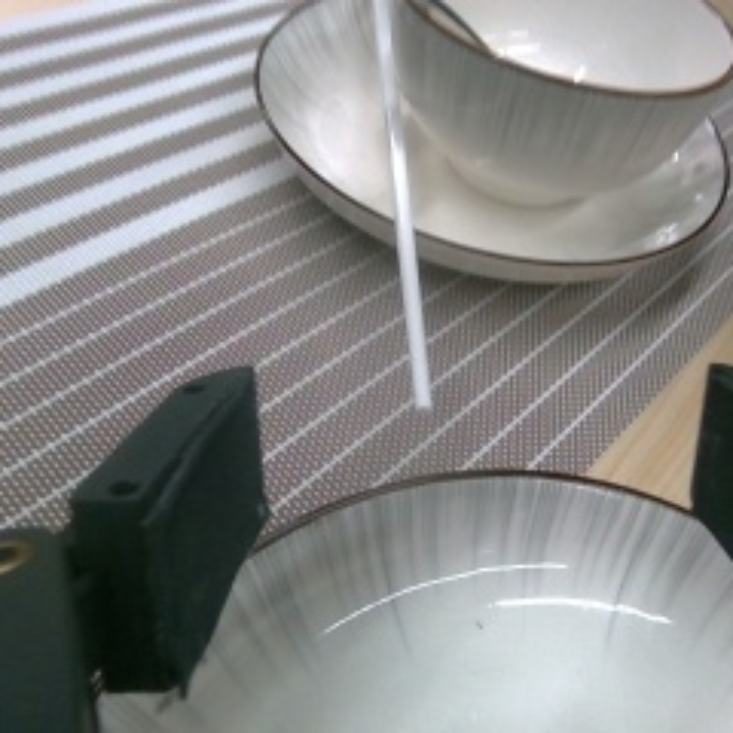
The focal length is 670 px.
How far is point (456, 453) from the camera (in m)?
0.19
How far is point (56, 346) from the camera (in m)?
0.19
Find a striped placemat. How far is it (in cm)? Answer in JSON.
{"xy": [56, 245], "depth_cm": 21.1}
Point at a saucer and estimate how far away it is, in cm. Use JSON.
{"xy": [584, 239], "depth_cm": 24.5}
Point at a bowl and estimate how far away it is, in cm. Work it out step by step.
Pixel: (557, 114)
Opposite edges: (407, 102), (713, 102)
Size in pixels = 713 − 407 = 306 px
Real size ≈ 9.3 cm
Depth = focal length × real size / size in pixels = 670 × 9.3 / 306 = 20.4 cm
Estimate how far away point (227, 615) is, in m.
0.12
